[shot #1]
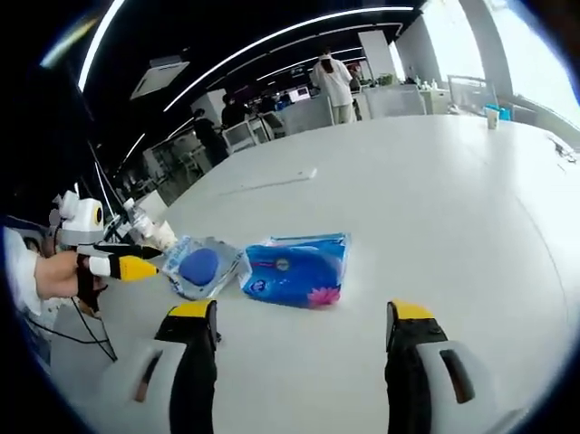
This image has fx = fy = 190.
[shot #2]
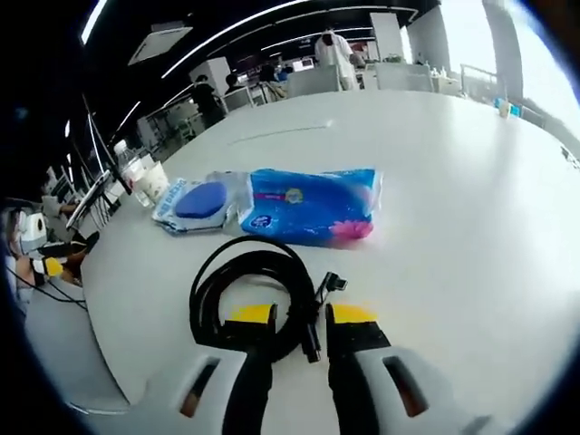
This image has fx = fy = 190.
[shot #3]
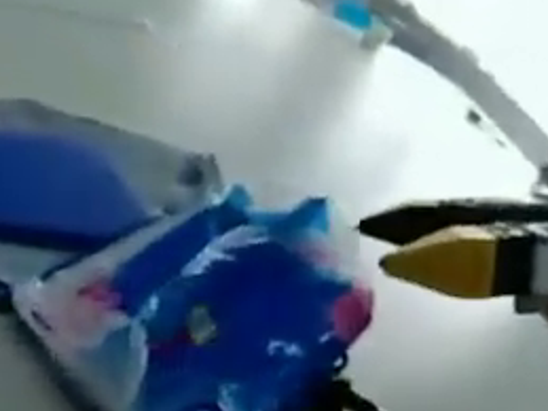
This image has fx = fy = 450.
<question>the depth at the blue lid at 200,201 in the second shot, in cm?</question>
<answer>25.5</answer>
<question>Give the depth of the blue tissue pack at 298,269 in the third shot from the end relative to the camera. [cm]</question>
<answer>22.8</answer>
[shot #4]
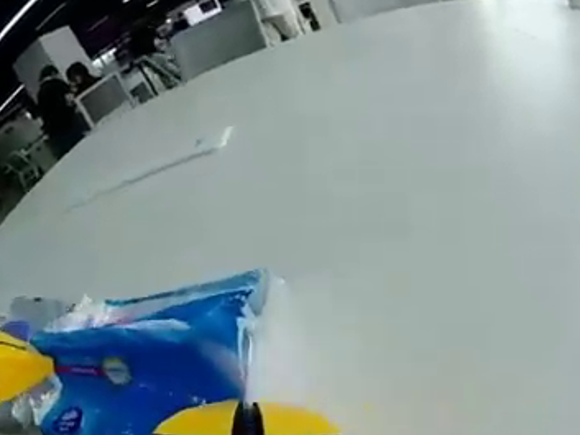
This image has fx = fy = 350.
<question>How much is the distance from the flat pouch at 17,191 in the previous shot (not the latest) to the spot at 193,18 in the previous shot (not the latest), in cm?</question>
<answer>44.7</answer>
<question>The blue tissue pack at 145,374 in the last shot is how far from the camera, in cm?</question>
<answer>13.3</answer>
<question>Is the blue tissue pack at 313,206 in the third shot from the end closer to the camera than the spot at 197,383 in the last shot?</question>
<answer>no</answer>
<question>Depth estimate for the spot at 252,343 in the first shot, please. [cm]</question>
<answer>17.4</answer>
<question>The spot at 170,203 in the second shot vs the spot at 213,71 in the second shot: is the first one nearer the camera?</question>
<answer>yes</answer>
